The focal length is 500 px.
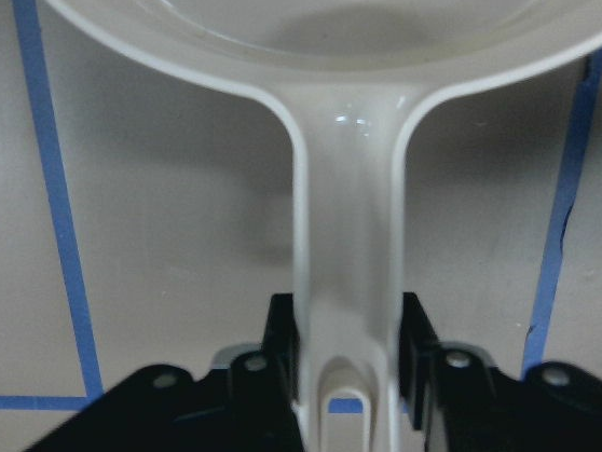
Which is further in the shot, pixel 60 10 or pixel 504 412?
pixel 60 10

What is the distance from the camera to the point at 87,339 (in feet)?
0.840

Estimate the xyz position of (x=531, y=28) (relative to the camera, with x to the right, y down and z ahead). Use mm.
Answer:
(77, -66, 164)

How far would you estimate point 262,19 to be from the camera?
180mm

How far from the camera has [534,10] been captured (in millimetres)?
169

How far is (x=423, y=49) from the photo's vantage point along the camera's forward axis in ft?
0.586

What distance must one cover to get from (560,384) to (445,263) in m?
0.144

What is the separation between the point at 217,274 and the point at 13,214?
10.0 centimetres

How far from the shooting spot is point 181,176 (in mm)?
229

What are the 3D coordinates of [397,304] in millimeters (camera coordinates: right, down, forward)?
(28, 22, 143)

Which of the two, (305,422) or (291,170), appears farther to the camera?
(291,170)

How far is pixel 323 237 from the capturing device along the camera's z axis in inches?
6.07

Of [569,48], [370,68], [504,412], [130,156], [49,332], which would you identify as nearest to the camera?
[504,412]

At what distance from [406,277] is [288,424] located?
0.165 meters

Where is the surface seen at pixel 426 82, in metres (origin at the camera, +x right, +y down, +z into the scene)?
(0.037, -0.043, 0.147)

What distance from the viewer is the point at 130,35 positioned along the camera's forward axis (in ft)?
0.495

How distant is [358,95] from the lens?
0.148 m

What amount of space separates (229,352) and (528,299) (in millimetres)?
185

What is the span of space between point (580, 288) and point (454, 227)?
0.072 m

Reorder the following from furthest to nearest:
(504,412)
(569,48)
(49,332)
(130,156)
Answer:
(49,332)
(130,156)
(569,48)
(504,412)

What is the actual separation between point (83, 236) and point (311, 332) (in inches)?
5.49

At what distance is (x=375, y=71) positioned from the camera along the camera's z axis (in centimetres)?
16.6

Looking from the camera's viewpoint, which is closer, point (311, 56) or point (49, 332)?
point (311, 56)
